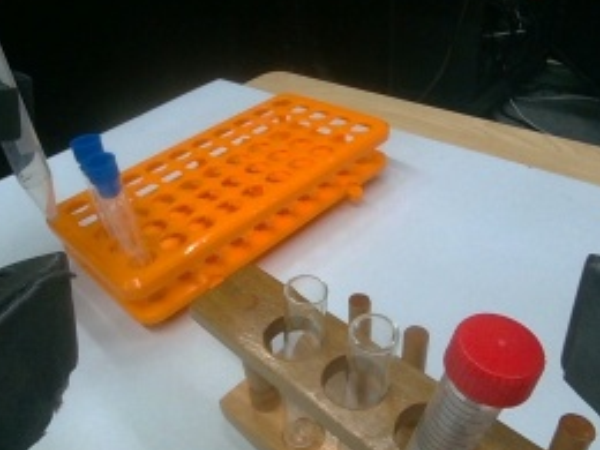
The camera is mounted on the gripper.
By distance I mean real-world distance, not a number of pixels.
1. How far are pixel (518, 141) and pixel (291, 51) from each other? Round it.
about 128 cm
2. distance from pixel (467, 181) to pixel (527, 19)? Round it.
about 172 cm
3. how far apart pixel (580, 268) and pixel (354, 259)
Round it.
about 14 cm
